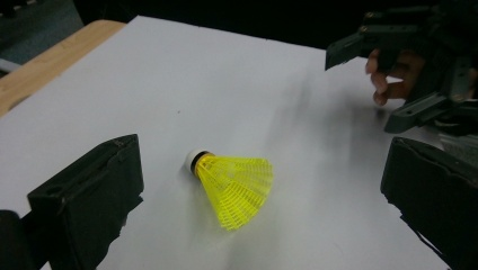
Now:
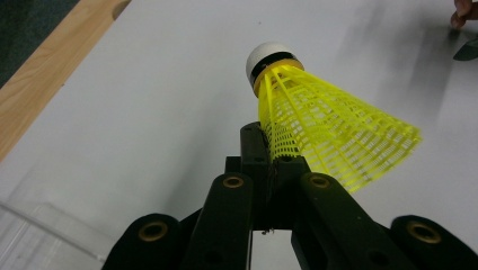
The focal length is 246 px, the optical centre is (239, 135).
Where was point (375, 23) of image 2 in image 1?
[304, 104]
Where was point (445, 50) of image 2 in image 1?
[376, 127]
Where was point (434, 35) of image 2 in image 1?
[362, 114]
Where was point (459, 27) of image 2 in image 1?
[382, 105]
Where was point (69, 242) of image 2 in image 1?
out of view
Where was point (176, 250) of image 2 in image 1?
on the gripper
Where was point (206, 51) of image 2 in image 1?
hidden
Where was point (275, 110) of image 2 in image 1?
moved
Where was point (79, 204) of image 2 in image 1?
out of view
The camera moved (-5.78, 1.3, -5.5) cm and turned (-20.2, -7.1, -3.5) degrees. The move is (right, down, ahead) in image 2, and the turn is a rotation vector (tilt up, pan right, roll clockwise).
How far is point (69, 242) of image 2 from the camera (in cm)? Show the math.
In image 1: out of view, so can't triangulate
Depth by eye ≈ 24.3 cm
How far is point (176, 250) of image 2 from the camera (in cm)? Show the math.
In image 1: it moves with the camera, so can't triangulate
Depth by eye ≈ 5.4 cm
